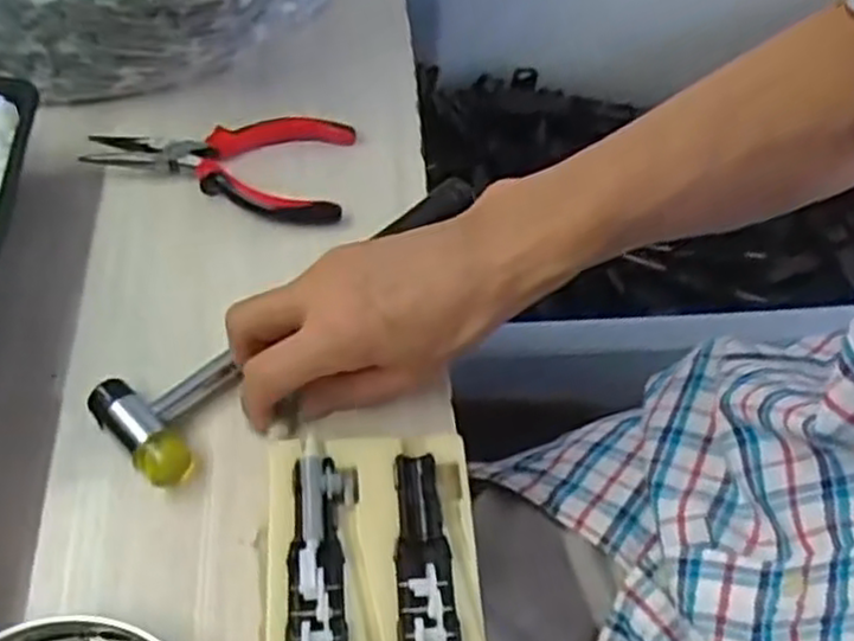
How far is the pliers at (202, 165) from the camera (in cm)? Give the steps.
Edges: (80, 159), (341, 206)
True size across the view ≈ 15.8 cm
Size in the image = √((341 − 80)² + (206 − 159)²) = 265 px
Focal length ≈ 830 px
Distance = focal length × true size / size in the image = 830 × 15.8 / 265 = 49.5 cm
